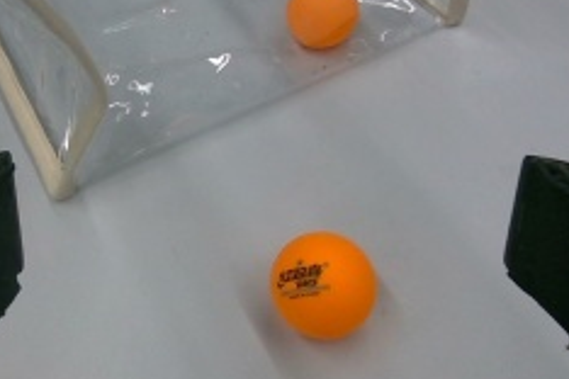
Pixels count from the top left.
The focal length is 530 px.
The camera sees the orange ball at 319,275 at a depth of 18.6 centimeters.
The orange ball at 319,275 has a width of 3.7 centimeters.
